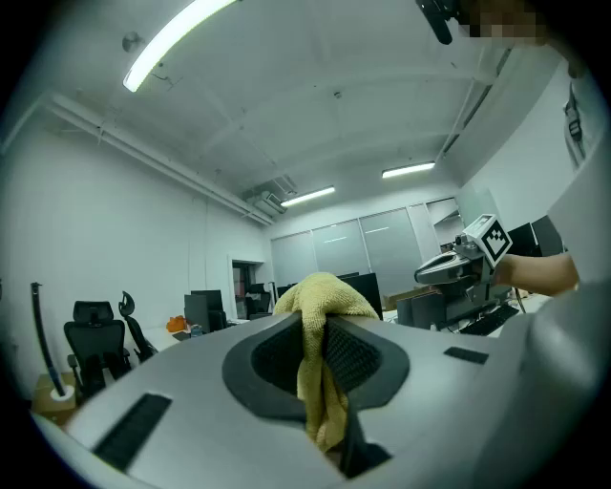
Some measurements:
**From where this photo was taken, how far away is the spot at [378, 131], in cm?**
218.7 centimeters

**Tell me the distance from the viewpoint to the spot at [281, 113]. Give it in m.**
1.752 meters

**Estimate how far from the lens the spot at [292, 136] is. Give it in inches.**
87.4 inches

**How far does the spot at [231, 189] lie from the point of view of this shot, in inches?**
120.5 inches

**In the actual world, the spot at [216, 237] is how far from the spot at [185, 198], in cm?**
88.6 centimeters

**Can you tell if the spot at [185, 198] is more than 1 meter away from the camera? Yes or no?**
yes

